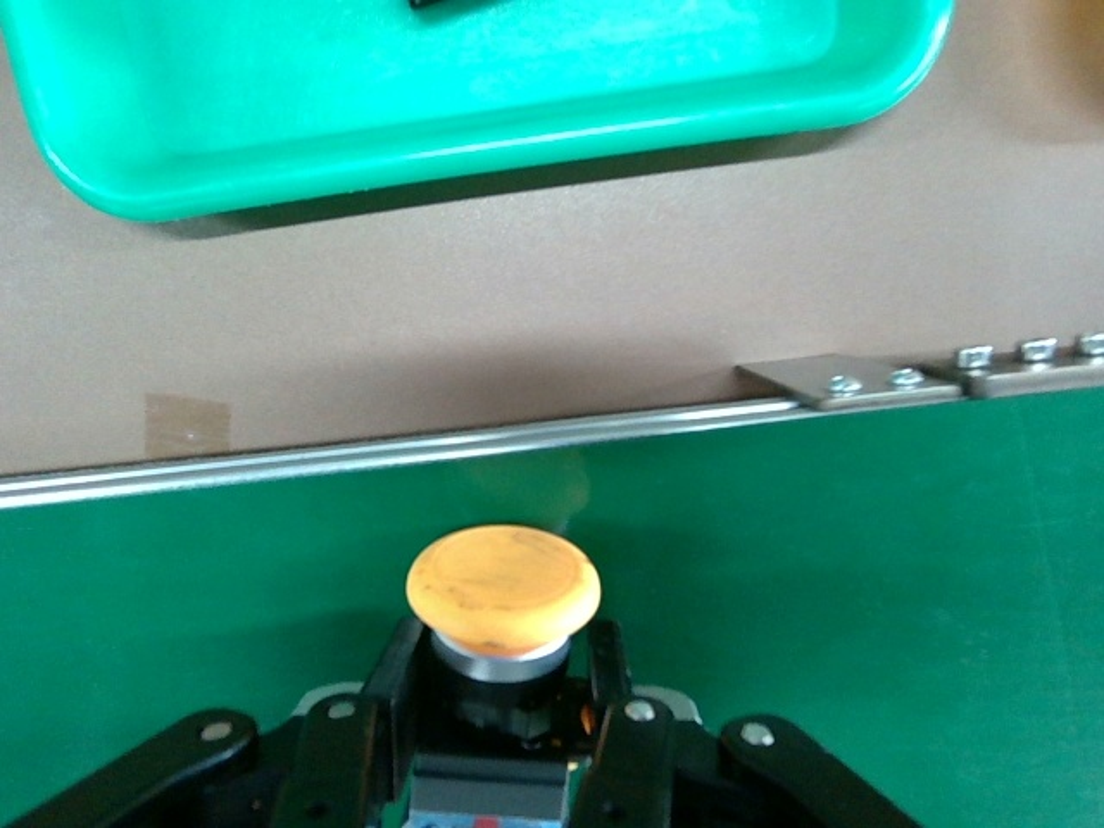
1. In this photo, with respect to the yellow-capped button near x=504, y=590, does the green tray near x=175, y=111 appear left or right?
Left.
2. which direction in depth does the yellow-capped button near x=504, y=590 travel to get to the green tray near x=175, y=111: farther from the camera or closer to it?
Farther.
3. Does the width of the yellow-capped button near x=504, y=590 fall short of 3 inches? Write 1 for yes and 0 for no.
1
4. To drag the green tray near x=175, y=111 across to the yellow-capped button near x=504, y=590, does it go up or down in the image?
Down.
